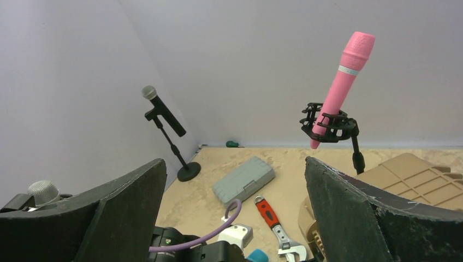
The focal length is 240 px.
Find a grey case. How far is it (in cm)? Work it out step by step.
Location: (245, 180)
Endpoints: (220, 198), (267, 164)
Size in pixels = √((267 − 220)² + (198 − 164)²) = 58 px
True size ≈ 19.1 cm
Distance from the camera = focal length × true size / size in pixels = 240 × 19.1 / 58 = 79.0 cm
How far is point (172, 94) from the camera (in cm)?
108.4
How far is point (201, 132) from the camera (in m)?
1.16
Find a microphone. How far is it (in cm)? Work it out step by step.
Location: (359, 47)
Endpoints: (316, 133), (366, 33)
Size in pixels = √((366 − 316)² + (133 − 33)²) = 112 px
True size ≈ 19.3 cm
Distance from the camera = focal length × true size / size in pixels = 240 × 19.3 / 112 = 41.4 cm
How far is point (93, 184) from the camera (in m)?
0.82
